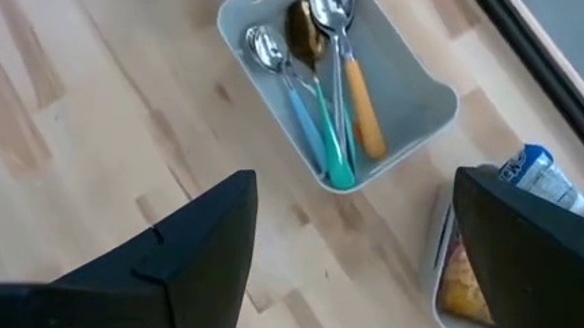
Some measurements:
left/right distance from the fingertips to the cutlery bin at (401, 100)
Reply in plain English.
About 6.8 centimetres to the right.
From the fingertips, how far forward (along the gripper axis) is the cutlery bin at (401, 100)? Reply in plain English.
I'd say 32.7 centimetres.
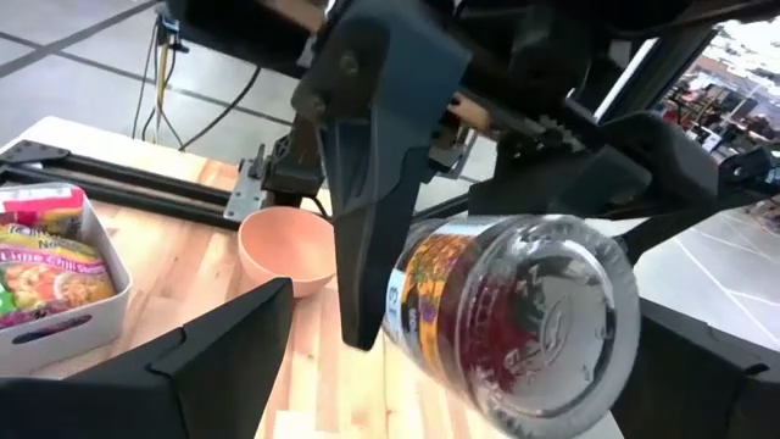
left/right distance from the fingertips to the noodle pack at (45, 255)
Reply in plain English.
About 34.3 centimetres to the left.
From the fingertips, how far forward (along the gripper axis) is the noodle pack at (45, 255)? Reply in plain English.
I'd say 24.2 centimetres.
